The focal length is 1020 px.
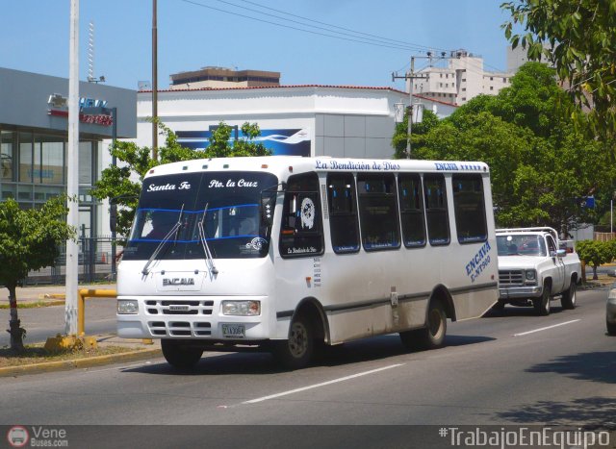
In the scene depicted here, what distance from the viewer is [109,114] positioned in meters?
44.4

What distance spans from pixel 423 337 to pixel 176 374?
4.76 meters

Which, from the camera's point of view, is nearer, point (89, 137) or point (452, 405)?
point (452, 405)

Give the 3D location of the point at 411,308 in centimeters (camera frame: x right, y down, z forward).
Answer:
(166, 135, 1639)

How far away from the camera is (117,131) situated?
44906mm

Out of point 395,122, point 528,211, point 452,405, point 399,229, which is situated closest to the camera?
point 452,405

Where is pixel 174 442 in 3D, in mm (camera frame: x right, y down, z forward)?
(-1171, 1918, 8945)

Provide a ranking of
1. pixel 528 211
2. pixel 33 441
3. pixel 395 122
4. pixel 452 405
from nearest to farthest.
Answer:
pixel 33 441 < pixel 452 405 < pixel 528 211 < pixel 395 122

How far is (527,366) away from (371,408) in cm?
440

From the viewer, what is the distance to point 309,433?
30.7 feet

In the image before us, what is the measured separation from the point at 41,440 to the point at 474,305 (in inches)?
414

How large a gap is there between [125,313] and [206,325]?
131 centimetres

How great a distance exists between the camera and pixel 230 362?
15.6 metres

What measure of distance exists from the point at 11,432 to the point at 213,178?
210 inches

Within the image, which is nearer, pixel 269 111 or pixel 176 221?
pixel 176 221

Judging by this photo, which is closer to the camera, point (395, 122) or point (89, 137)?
point (89, 137)

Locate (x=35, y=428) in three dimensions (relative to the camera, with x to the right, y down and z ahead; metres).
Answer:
(-2.59, 1.94, 9.67)

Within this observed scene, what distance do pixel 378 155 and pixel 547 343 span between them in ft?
157

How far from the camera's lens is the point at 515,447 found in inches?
346

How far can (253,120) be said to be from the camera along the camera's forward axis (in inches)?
2648

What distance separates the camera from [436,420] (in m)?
10.1

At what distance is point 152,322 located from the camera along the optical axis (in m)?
13.5

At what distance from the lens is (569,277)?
27.4m
